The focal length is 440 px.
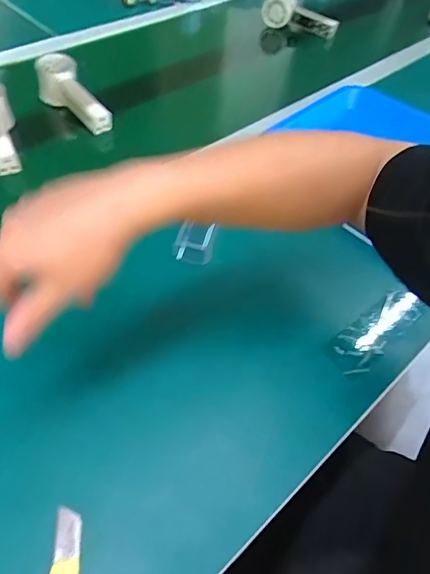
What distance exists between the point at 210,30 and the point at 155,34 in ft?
0.531

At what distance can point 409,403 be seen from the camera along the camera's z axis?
0.673 m

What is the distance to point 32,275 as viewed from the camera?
287 millimetres

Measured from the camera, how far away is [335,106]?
0.702 metres

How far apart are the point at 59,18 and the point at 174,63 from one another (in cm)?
33.4

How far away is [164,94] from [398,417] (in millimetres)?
1276

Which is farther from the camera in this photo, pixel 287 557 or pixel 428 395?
pixel 428 395

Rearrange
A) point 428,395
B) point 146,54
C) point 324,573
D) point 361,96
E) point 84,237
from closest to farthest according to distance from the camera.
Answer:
point 84,237 < point 324,573 < point 428,395 < point 361,96 < point 146,54

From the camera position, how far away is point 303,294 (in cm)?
50.6

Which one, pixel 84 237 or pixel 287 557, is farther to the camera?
pixel 287 557

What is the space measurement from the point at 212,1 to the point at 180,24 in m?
0.106

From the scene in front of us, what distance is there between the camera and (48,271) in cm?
28.5

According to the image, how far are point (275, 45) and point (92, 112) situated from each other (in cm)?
57.8

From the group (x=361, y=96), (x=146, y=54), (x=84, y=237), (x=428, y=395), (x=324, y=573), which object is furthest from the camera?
(x=146, y=54)

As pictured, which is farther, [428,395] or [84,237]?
[428,395]

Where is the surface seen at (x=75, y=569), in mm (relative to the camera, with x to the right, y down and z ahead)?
(-99, 200, 318)

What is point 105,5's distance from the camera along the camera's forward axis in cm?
109.2

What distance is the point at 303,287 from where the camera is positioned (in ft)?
1.643

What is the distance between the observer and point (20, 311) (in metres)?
0.290

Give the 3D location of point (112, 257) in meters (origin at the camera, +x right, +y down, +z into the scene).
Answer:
(-0.066, -0.019, 0.285)

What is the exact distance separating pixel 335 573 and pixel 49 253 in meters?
0.406

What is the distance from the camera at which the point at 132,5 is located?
3.456ft

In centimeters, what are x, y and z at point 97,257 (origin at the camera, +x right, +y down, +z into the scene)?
(-7.6, -1.9, 28.3)
